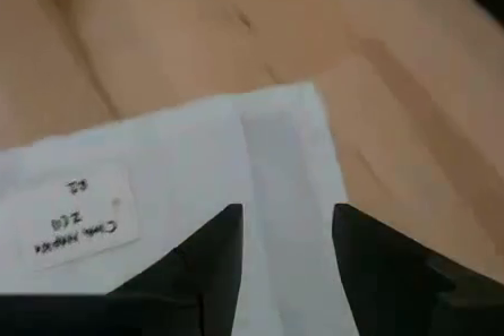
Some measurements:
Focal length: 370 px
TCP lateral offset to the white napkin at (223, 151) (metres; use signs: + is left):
0.024
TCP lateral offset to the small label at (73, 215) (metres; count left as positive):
0.090
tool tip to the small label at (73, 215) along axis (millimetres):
46
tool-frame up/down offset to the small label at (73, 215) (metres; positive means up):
-0.027
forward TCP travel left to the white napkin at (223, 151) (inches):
2.4
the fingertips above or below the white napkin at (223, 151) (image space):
below
